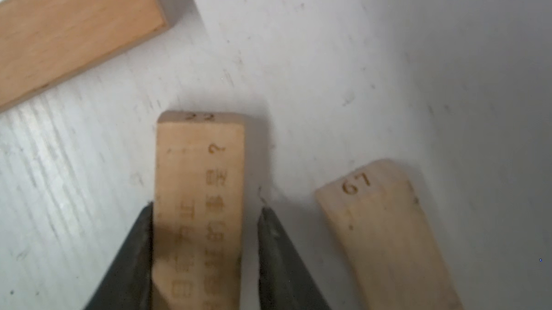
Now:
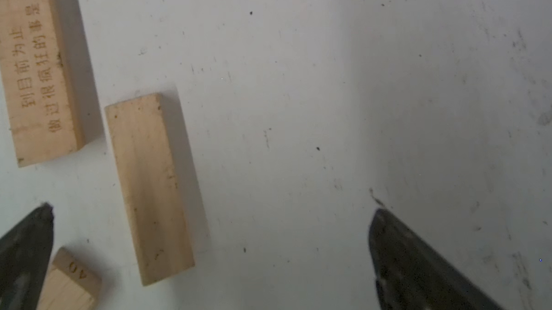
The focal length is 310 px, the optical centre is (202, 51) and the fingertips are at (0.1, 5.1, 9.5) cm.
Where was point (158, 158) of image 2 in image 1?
[430, 281]
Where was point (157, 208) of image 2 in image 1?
out of view
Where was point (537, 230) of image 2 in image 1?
out of view
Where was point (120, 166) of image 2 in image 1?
[370, 301]
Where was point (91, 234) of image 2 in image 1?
out of view
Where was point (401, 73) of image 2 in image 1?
out of view
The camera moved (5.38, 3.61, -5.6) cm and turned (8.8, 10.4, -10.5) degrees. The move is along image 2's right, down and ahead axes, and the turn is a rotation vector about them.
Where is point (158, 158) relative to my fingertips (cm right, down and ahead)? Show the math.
Match in image 1: (430, 281)
Lens distortion: small
With the camera's turn undone = (430, 281) rotated by (-8.8, -10.4, 10.5) degrees = (328, 371)
Parallax in y = 371 − 158 = 213 px
Pixels from centre = 371 − 51 = 320 px
Depth = (focal length × move down − pixels from centre × move ahead) ÷ parallax = (310 × 3.61 − 320 × (-5.6)) ÷ 213 = (1119.1 − (-1792)) ÷ 213 = 2911.1 ÷ 213 = 13.7 cm
Right of the camera ≈ -1.9 cm
Down from the camera ≈ 4.4 cm
From the fingertips = (right, down, depth) − fingertips = (-1.9, 4.4, 13.7) − (0.1, 5.1, 9.5) = (-2.0, -0.7, 4.2) cm
If I closed now, would that point be between the fingertips? no
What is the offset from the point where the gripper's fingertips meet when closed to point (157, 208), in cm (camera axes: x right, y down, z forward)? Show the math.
Match in image 1: out of view, so can't triangulate
Estimated depth ≈ 13.9 cm
Right of the camera ≈ -2.0 cm
Down from the camera ≈ 6.6 cm
From the fingertips = (right, down, depth) − fingertips = (-2.0, 6.6, 13.9) − (0.1, 5.1, 9.5) = (-2.1, 1.5, 4.4) cm
If I closed now, would that point be between the fingertips? no
